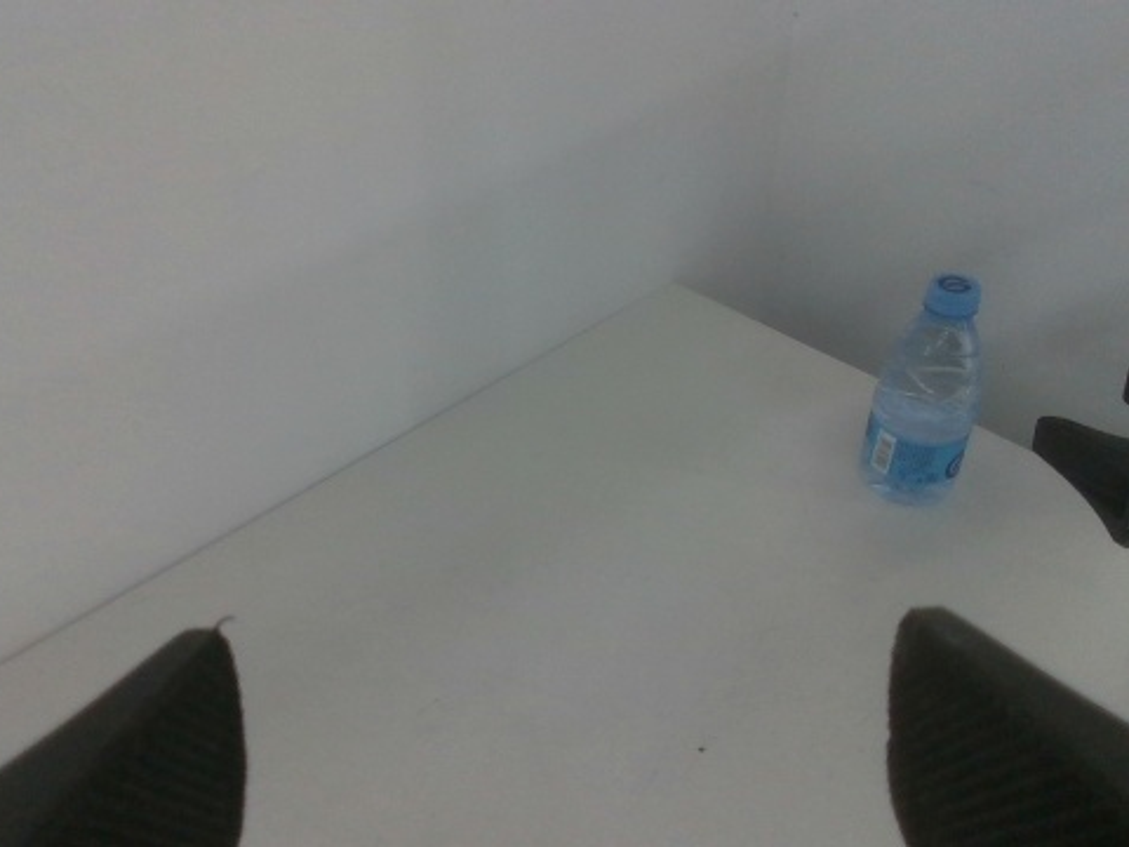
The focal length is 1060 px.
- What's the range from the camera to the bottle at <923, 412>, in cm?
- 66.4 cm.
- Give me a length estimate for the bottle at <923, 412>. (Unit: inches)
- 5.8 in.
